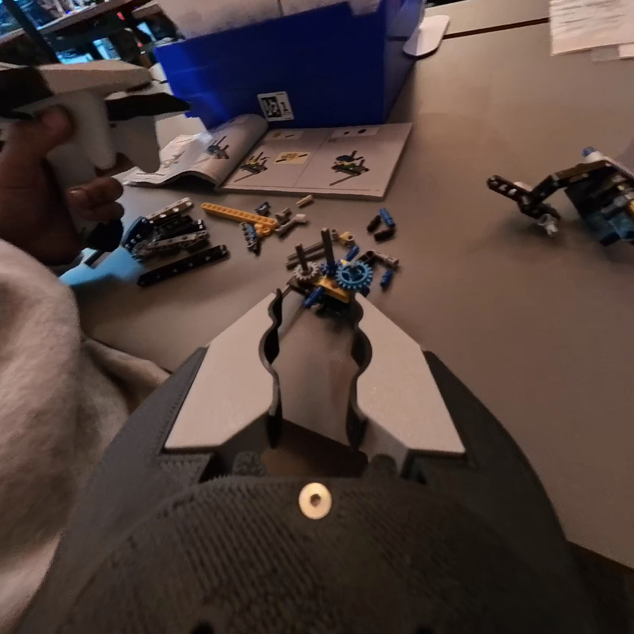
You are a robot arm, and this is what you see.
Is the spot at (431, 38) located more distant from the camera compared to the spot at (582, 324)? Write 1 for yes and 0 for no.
1

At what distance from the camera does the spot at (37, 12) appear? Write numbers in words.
two hundred sixty centimetres

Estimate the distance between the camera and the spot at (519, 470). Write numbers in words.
six centimetres

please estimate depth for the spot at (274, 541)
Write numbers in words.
four centimetres

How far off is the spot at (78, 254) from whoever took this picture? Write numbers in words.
twenty-seven centimetres

